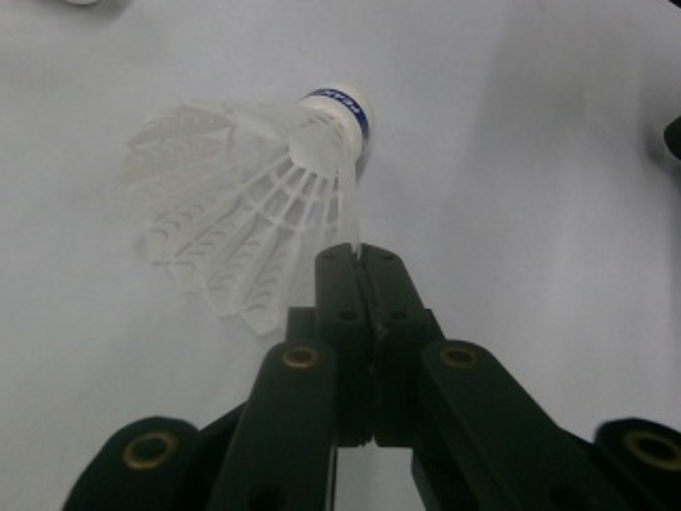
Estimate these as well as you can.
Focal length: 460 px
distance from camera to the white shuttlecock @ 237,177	13 cm
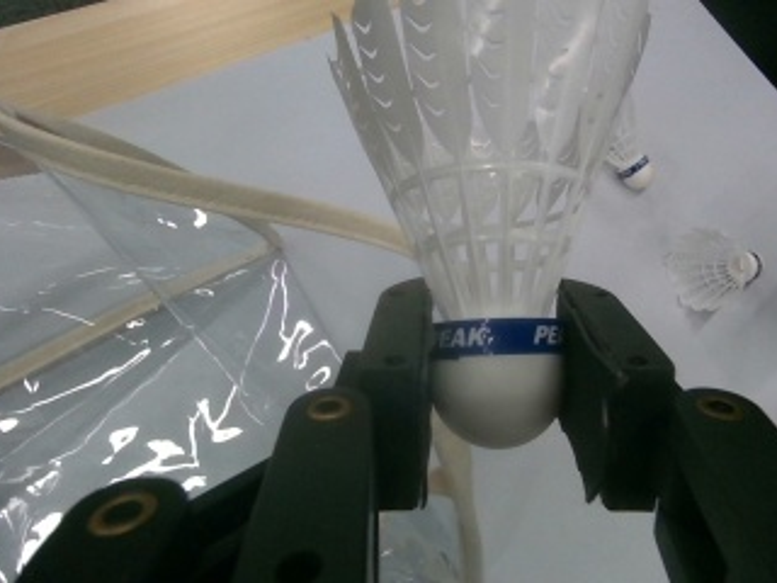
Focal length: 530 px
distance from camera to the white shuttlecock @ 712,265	44 cm
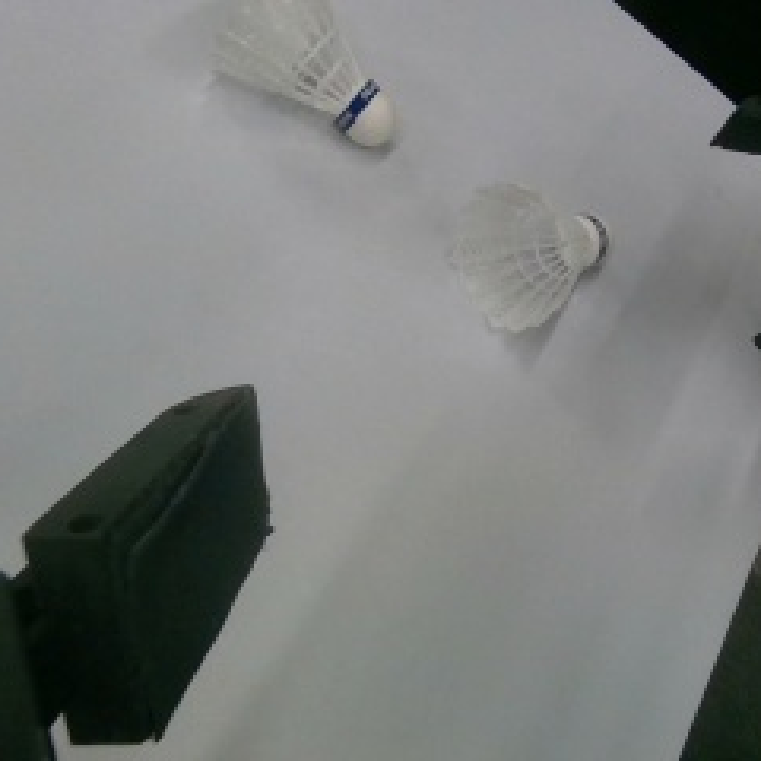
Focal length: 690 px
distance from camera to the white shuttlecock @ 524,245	33 cm
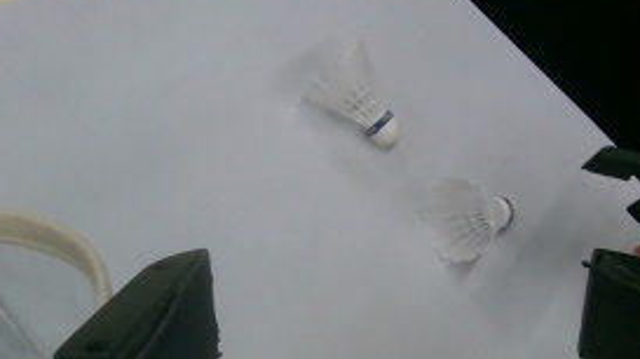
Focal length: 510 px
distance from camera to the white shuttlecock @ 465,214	42 cm
